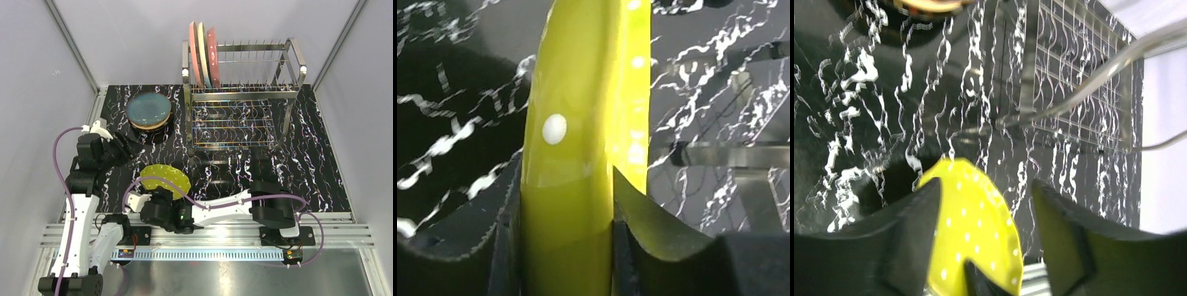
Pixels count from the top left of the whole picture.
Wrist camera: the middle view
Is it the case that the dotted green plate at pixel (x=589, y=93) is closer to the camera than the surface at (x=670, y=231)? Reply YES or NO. NO.
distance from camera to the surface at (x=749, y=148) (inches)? Depth: 13.2 in.
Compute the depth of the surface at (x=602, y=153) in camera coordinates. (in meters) About 0.103 m.
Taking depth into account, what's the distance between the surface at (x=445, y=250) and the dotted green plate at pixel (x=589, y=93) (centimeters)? Looks like 5.4 cm.
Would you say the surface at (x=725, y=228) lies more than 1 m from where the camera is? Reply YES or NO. NO.
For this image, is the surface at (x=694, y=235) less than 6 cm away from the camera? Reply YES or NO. NO.
